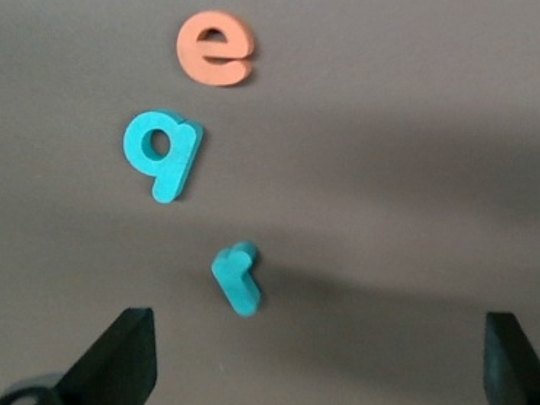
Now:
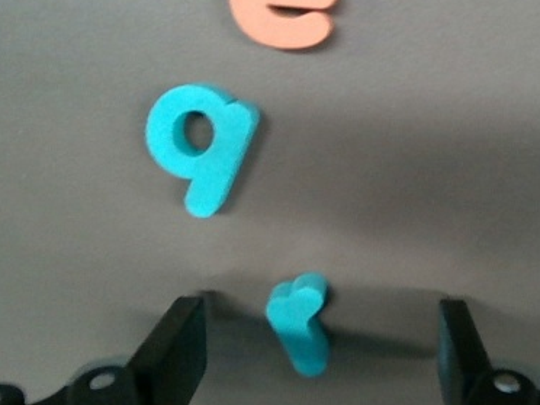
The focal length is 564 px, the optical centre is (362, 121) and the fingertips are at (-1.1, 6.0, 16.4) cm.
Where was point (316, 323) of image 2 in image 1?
[248, 277]
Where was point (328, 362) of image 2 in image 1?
[259, 303]
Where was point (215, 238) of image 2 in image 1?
[175, 217]
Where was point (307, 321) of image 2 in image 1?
[241, 275]
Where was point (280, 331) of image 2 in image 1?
[222, 283]
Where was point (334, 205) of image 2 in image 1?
[260, 192]
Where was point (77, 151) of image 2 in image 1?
[75, 158]
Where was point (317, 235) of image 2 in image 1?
[250, 215]
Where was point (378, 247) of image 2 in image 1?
[294, 221]
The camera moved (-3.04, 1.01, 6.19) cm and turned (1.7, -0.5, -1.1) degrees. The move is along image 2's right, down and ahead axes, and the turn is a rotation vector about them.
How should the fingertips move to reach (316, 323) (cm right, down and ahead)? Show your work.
In image 1: (248, 277)
Lens distortion: small
Without the rotation = (248, 277) rotated by (-1.7, 0.5, 1.1) degrees = (249, 293)
Disparity in x = 249 - 316 = -67 px
Pixels from centre = 249 - 362 = -113 px
Depth = (focal length * move right - pixels from centre * move ahead) / disparity = (564 * (-3.04) - (-113) * 6.19) / (-67) = (-1714.56 - (-699.47)) / (-67) = -1015.09 / (-67) = 15.2 cm
Right of the camera = (x - centre x) * depth / focal length = (316 - 362) * 15.2 / 564 = -1.2 cm
Down from the camera = (y - centre y) * depth / focal length = (323 - 121) * 15.2 / 564 = 5.4 cm
Offset = (right, down, depth) - fingertips = (-1.2, 5.4, 15.2) - (-1.1, 6.0, 16.4) = (-0.1, -0.6, -1.2) cm
Would closing now pinch that exact spot? yes
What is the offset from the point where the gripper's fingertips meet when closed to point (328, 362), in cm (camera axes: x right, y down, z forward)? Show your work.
In image 1: (259, 303)
Lens distortion: small
Without the rotation = (259, 303) rotated by (-1.7, 0.5, 1.1) degrees = (259, 319)
Disparity in x = 259 - 328 = -69 px
Pixels from centre = 259 - 362 = -103 px
Depth = (focal length * move right - pixels from centre * move ahead) / disparity = (564 * (-3.04) - (-103) * 6.19) / (-69) = (-1714.56 - (-637.57)) / (-69) = -1076.99 / (-69) = 15.6 cm
Right of the camera = (x - centre x) * depth / focal length = (328 - 362) * 15.6 / 564 = -0.9 cm
Down from the camera = (y - centre y) * depth / focal length = (362 - 121) * 15.6 / 564 = 6.7 cm
Offset = (right, down, depth) - fingertips = (-0.9, 6.7, 15.6) - (-1.1, 6.0, 16.4) = (0.2, 0.7, -0.8) cm
Would closing now pinch that exact spot? yes
